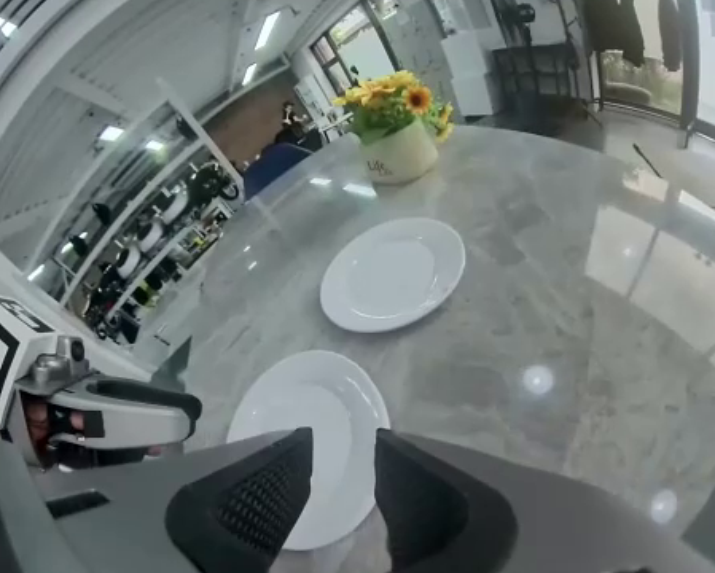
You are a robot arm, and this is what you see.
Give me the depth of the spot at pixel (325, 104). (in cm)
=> 432.0
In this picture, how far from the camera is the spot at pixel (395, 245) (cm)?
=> 27.0
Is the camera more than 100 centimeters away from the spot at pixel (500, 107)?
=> Yep.
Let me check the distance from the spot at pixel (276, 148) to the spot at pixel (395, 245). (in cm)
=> 116.9
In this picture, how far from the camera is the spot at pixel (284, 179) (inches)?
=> 32.8
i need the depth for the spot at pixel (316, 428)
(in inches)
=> 6.5
